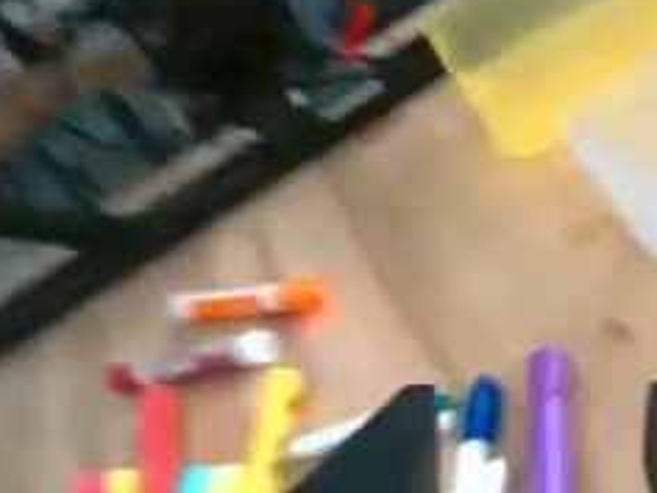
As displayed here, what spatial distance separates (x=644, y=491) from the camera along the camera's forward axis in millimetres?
301

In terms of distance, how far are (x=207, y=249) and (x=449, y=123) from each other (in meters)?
0.198

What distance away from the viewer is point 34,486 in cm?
54.2

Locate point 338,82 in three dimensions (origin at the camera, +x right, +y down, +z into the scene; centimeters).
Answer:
(1.0, -13.0, 73.3)

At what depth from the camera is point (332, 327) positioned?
0.499 m

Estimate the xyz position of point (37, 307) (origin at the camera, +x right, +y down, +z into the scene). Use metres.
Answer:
(-0.216, 0.047, 0.726)

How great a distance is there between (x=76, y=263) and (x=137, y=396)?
22.3 cm

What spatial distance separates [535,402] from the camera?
0.356m

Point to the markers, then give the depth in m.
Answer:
[552,480], 0.317 m

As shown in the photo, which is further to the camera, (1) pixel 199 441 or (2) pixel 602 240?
(1) pixel 199 441

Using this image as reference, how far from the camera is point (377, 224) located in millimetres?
569

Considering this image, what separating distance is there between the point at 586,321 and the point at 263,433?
15.9 cm

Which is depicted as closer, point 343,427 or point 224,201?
point 343,427

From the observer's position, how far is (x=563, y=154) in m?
0.512

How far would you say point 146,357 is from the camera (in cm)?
59.6

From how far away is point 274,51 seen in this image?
699 mm

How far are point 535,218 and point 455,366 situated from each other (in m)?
0.107

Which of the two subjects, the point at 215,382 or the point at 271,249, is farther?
the point at 271,249
